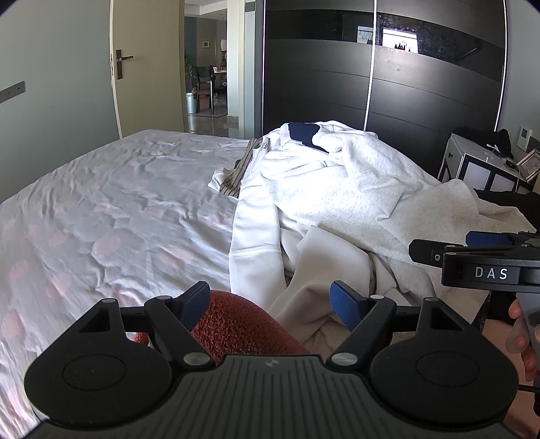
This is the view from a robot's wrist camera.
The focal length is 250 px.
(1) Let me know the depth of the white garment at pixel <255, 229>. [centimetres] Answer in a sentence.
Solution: The camera sees the white garment at pixel <255, 229> at a depth of 44.2 centimetres.
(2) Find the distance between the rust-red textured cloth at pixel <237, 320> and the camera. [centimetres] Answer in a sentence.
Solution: Relative to the camera, the rust-red textured cloth at pixel <237, 320> sits at a depth of 15.9 centimetres.
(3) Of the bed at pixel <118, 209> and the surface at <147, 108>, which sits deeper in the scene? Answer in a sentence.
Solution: Between the bed at pixel <118, 209> and the surface at <147, 108>, the object deeper in the scene is the surface at <147, 108>.
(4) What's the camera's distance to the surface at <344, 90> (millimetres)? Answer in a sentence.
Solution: The distance between the lens and the surface at <344, 90> is 1462 millimetres.
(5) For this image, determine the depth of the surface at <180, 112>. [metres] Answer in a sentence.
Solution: The surface at <180, 112> appears at a camera distance of 2.110 metres.
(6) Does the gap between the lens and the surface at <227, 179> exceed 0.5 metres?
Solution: yep
